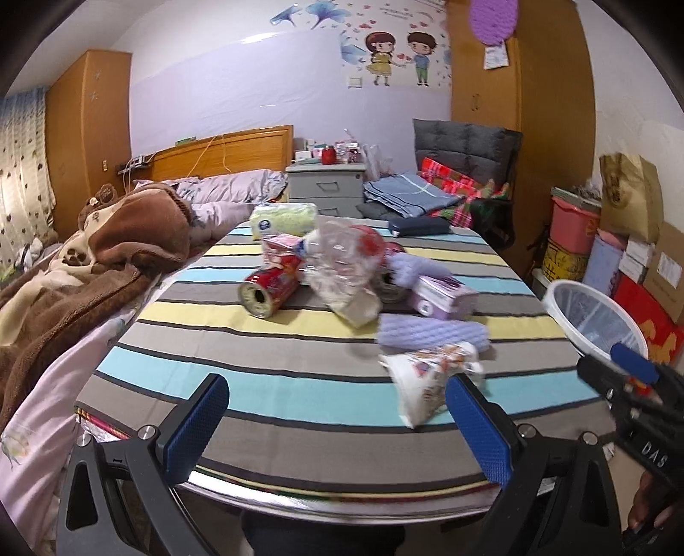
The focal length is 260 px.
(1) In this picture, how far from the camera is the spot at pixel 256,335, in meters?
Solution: 0.267
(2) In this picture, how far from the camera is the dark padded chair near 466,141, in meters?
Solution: 0.764
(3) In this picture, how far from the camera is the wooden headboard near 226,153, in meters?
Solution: 1.405
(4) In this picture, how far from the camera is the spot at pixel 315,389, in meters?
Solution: 0.209
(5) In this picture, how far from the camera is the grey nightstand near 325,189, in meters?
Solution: 1.216
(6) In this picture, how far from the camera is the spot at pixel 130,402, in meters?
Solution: 0.175
